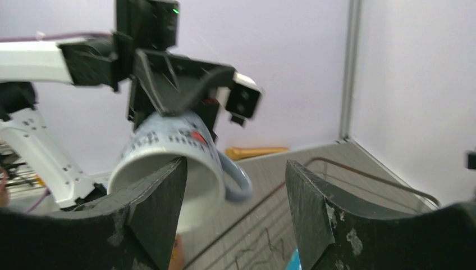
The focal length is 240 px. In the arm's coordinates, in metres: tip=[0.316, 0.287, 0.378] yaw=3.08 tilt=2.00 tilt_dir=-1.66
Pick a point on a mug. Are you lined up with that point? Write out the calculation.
Mug: at (170, 137)
Going straight down, the gripper lands: below the picture
Error right in the picture ≈ -0.035 m
Error up in the picture ≈ -0.001 m
Picture right, in the arm's axes = (cos(yaw), sin(yaw)) = (cos(3.08), sin(3.08)) = (-0.998, 0.062)
Picture up, in the arm's axes = (-sin(yaw), cos(yaw)) = (-0.062, -0.998)
Move = error right × picture right + error up × picture up = -0.035 × (-0.998, 0.062) + (-0.001) × (-0.062, -0.998) = (0.035, -0.001) m
Target = tip + move = (0.316, 0.287) + (0.035, -0.001) = (0.351, 0.286) m
Length of the move = √(0.035² + (-0.001)²) = 0.035 m
Lined up (within 0.02 m)? 0.035 ≥ 0.02, so no
